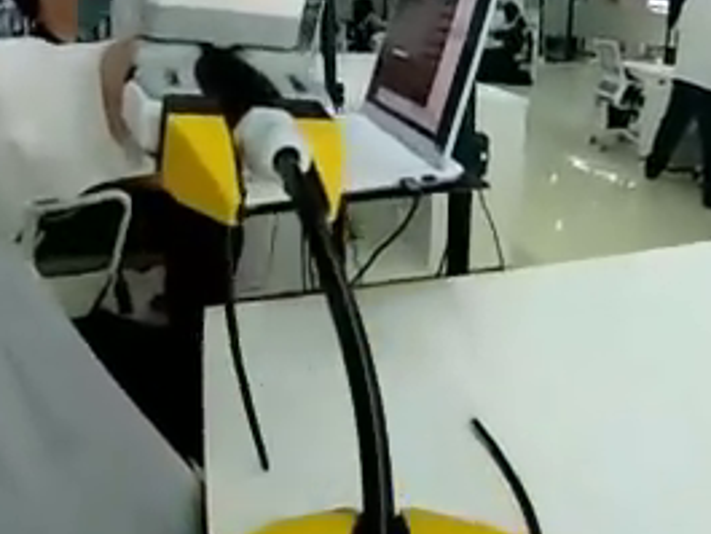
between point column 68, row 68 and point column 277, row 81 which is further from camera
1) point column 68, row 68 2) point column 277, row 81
1

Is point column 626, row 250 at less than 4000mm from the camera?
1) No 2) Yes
2

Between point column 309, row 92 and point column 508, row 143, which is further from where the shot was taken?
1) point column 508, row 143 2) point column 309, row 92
1

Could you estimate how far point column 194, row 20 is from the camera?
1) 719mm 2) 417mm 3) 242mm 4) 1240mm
3

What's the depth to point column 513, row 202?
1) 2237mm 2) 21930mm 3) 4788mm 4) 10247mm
1

